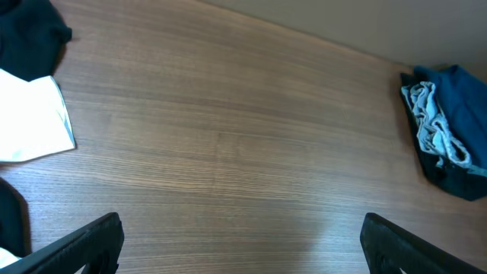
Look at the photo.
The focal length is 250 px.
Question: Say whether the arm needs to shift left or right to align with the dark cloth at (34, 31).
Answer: left

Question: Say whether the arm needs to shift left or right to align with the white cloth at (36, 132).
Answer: left

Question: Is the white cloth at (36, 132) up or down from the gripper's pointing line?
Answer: down

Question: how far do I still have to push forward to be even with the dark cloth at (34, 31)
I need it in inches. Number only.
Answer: 12.2

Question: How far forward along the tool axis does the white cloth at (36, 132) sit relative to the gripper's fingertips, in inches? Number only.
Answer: 8.5

